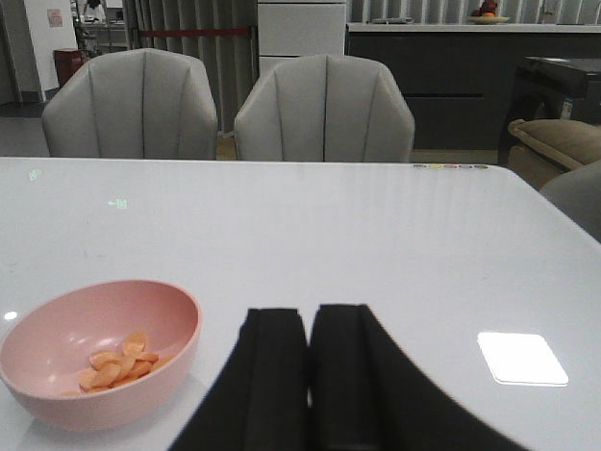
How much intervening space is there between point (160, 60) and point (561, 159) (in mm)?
1175

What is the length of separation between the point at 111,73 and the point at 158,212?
85.1 cm

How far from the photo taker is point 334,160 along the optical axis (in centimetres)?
133.9

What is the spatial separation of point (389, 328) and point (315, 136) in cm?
96.1

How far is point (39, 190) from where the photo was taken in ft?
2.525

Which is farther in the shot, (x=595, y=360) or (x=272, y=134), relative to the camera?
(x=272, y=134)

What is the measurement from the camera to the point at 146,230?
634mm

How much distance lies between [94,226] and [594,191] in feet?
2.323

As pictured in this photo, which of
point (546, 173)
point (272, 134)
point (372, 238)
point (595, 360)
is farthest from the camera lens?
point (546, 173)

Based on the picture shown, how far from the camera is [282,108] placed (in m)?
1.305

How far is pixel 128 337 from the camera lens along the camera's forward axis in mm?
401

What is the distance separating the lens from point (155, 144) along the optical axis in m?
1.394

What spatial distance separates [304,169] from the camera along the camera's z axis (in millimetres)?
881

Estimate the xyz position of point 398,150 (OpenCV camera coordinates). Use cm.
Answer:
(25.2, -19.3, 121.7)

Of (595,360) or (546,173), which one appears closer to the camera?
(595,360)

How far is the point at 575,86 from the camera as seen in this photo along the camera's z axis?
5.334ft

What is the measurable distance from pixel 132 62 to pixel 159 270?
1032mm

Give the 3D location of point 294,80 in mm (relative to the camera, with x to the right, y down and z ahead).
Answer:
(-16, -403, 1306)

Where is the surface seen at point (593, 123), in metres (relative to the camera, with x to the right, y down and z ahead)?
(0.989, -0.344, 1.612)

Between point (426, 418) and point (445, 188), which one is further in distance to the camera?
point (445, 188)

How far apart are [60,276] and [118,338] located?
0.172 meters

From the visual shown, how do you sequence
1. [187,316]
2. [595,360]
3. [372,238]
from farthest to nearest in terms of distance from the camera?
[372,238]
[595,360]
[187,316]

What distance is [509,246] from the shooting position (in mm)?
597
